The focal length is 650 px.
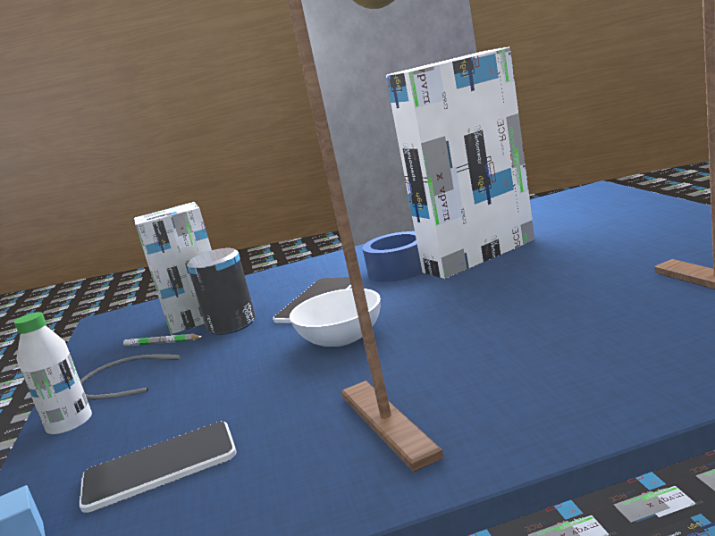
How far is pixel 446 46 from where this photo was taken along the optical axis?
2537 mm

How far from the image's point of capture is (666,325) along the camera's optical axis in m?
0.70

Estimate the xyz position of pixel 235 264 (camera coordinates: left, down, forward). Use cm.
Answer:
(17.3, -0.4, 92.8)

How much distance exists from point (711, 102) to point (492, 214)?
36.1cm

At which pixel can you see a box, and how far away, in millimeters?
(462,160), 952 millimeters

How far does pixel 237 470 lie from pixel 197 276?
0.37 metres

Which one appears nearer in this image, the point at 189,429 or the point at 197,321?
the point at 189,429

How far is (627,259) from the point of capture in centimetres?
89.7

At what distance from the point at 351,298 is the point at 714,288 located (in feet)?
1.44

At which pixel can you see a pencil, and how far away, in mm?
[161,339], 956 mm

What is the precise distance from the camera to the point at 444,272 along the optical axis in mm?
969

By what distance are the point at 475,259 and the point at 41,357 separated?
60.5cm

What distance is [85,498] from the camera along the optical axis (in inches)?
23.68

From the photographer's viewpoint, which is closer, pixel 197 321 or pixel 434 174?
pixel 434 174

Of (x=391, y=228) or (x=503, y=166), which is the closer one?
(x=503, y=166)

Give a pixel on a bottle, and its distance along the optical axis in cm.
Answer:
(50, 375), 73.6 cm

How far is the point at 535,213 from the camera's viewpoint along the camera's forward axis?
3.917ft

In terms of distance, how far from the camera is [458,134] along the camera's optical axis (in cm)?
94.1

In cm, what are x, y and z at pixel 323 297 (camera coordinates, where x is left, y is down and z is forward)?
(4.6, 3.9, 88.5)

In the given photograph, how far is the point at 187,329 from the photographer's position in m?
0.99
